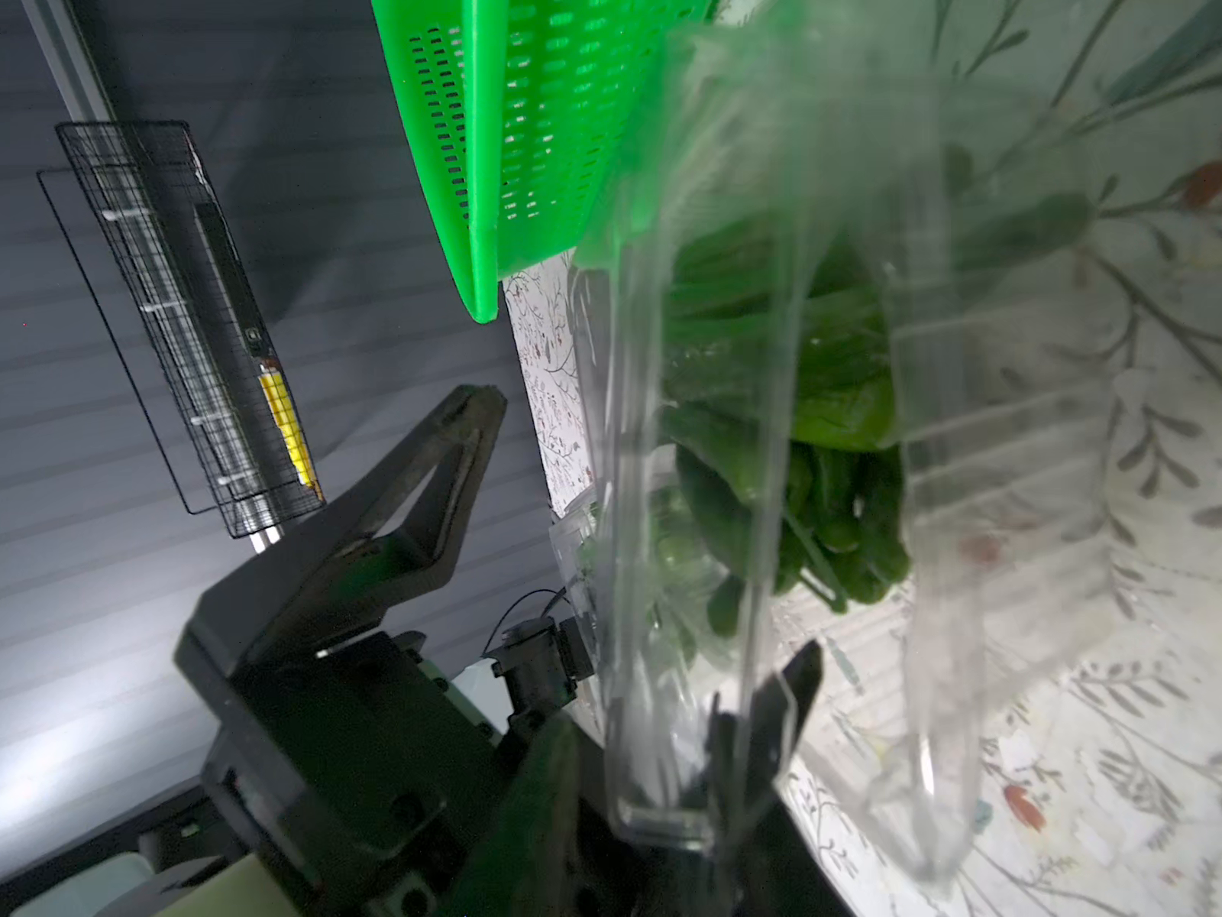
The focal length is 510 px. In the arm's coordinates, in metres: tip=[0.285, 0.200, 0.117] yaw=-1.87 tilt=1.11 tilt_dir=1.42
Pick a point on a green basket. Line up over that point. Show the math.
Green basket: pixel (514, 81)
Spot straight below the gripper: (1031, 542)
Error right in the image ~ -0.154 m
Error up in the image ~ 0.094 m
Image right, in the arm's axes = (cos(yaw), sin(yaw)) = (cos(-1.87), sin(-1.87)) = (-0.295, -0.956)
Image up, in the arm's axes = (-sin(yaw), cos(yaw)) = (0.956, -0.295)
Move = error right * image right + error up * image up = -0.154 * (-0.295, -0.956) + 0.094 * (0.956, -0.295) = (0.135, 0.119) m
Target = tip + move = (0.285, 0.200) + (0.135, 0.119) = (0.420, 0.319) m
Distance to move = sqrt(0.135**2 + 0.119**2) = 0.180 m
Already lined up (within 0.02 m)? 0.180 >= 0.02, so no
